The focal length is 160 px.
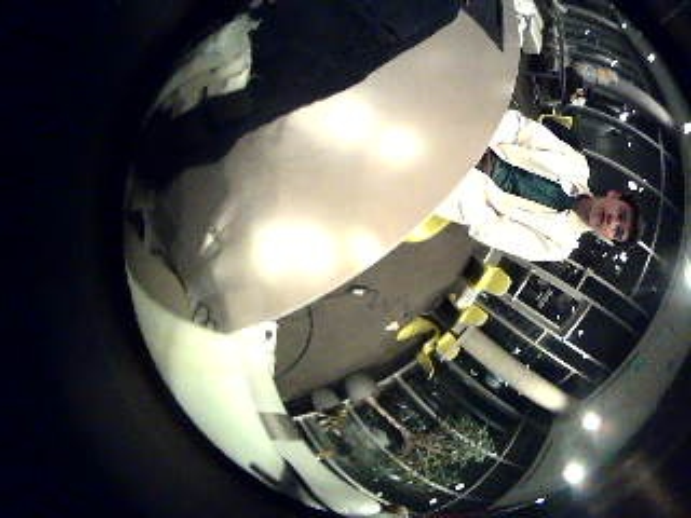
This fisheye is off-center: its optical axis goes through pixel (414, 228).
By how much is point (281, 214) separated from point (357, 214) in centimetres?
6.0

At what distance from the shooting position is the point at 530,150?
0.464 metres

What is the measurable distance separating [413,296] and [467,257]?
114.7cm

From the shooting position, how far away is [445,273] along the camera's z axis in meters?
2.237

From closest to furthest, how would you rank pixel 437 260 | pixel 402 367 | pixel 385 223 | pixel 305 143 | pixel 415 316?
pixel 305 143 → pixel 385 223 → pixel 437 260 → pixel 415 316 → pixel 402 367

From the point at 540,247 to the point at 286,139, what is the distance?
2.111 feet

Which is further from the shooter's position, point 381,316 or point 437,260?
point 437,260

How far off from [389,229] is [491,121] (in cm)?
22.5

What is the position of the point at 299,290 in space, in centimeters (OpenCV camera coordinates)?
(-10.5, 5.6, 12.1)

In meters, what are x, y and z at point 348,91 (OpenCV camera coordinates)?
(-0.045, -0.094, 0.085)

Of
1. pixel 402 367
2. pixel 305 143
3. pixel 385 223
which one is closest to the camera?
pixel 305 143

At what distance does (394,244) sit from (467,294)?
360.2 centimetres

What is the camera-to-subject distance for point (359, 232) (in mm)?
143

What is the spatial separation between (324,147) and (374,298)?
1.562 metres

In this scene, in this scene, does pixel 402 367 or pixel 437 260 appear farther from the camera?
pixel 402 367

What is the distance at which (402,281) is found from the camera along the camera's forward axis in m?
1.621

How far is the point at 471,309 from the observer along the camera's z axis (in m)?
2.722

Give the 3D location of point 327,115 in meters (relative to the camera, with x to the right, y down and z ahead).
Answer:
(-0.058, -0.075, 0.085)

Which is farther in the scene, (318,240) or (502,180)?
(502,180)

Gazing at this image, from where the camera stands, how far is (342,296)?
116.1cm

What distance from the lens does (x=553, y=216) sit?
424 millimetres

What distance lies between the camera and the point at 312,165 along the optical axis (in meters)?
0.094

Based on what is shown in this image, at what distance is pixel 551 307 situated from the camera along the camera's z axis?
309.8 centimetres
